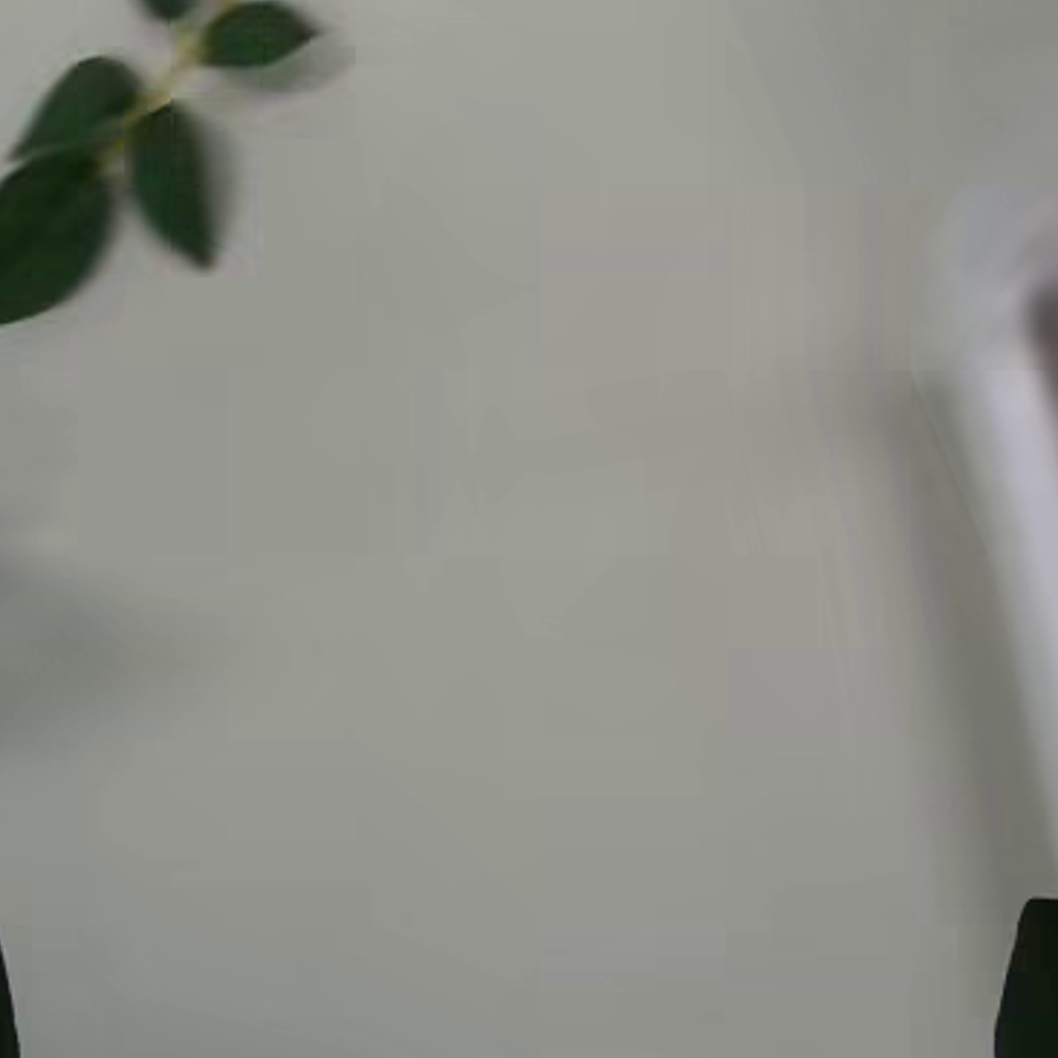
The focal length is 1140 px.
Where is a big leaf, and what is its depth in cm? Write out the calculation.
Location: (33, 238)
Edge pixels: (39, 157), (39, 310)
Apparent size = 310 - 157 = 153 px
True size ≈ 5.4 cm
Distance from the camera = focal length · true size / apparent size = 1140 · 5.4 / 153 = 40.2 cm
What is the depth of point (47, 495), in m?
0.378
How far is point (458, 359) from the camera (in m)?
0.337
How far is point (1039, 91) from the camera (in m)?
0.294
